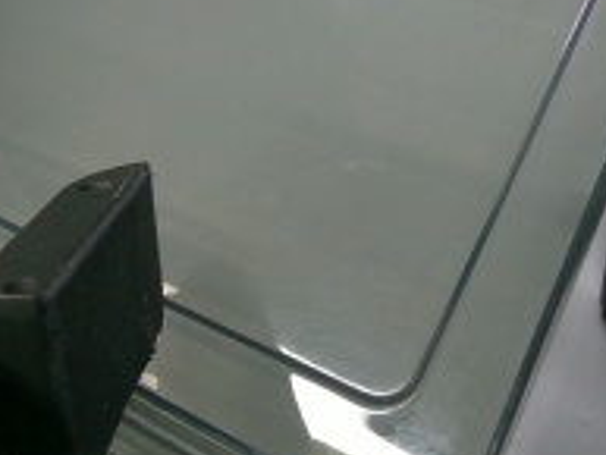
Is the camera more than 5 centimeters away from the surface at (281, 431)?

Yes.

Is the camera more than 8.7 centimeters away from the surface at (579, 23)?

Yes.

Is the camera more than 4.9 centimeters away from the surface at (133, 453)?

Yes.

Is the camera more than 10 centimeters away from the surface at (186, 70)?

Yes.

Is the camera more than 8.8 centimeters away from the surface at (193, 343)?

Yes.

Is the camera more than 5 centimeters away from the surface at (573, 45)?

Yes.

